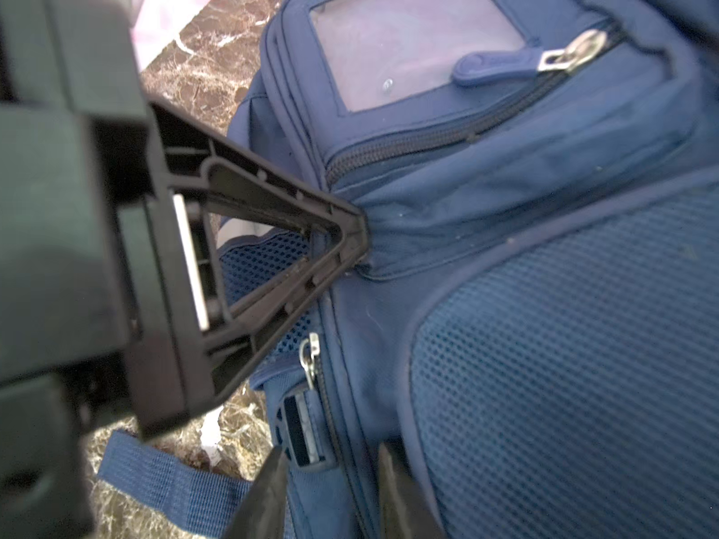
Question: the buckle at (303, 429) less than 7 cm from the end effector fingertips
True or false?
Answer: True

